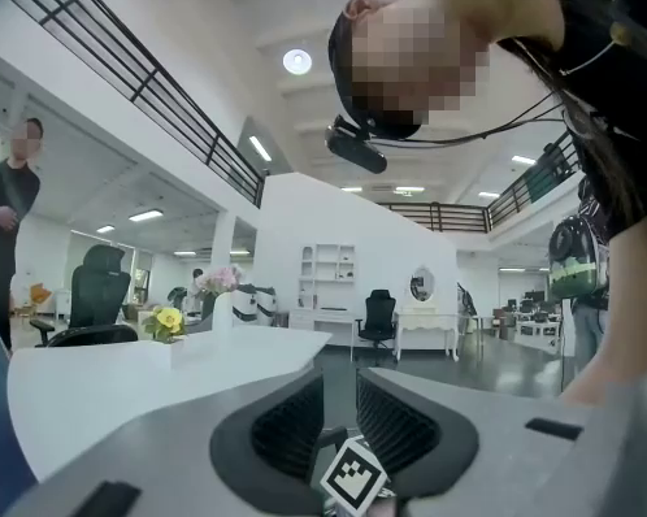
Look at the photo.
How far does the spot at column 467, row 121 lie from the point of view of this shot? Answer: ~4.27 m
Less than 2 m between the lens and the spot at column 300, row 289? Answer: no
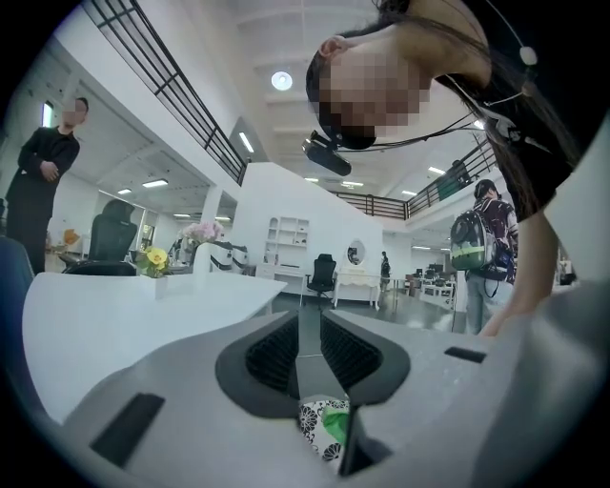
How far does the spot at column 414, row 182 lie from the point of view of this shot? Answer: ~6.01 m
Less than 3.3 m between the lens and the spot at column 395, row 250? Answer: no
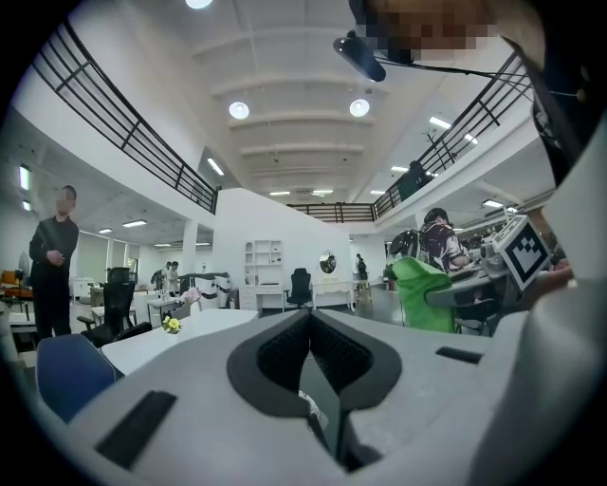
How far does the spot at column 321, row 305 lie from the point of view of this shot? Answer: ~3.41 m
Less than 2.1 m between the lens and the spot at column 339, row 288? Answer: no
